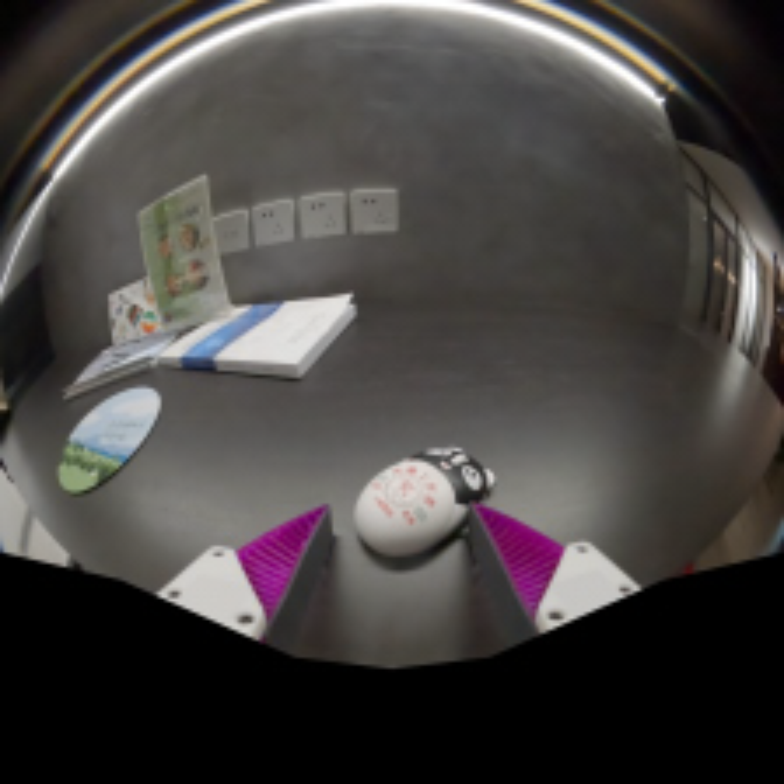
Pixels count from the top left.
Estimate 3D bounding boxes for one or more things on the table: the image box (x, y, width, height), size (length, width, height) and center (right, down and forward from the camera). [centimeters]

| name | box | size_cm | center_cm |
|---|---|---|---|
| white panda figurine | [354, 448, 140, 108] | [8.9, 4.6, 4.6] | [2.2, 7.1, 18.0] |

